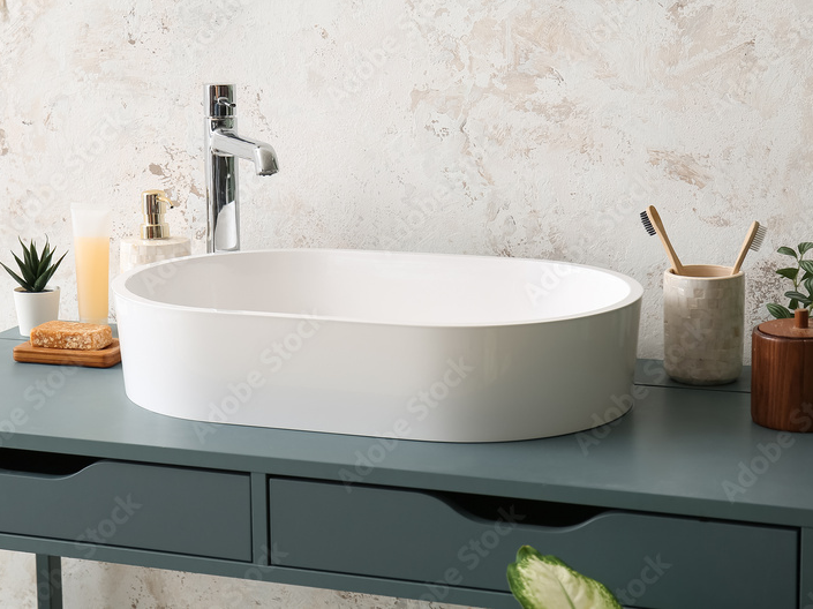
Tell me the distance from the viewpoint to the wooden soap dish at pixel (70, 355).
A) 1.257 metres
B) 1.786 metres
B
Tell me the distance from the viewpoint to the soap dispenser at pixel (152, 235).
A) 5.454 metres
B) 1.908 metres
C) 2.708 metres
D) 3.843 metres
B
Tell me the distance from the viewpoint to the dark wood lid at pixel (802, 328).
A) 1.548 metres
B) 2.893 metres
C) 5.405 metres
A
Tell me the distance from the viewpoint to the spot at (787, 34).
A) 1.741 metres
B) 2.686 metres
A
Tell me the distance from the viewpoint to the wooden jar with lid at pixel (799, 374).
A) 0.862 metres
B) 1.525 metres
B
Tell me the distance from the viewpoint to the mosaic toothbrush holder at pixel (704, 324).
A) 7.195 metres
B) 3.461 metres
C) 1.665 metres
C
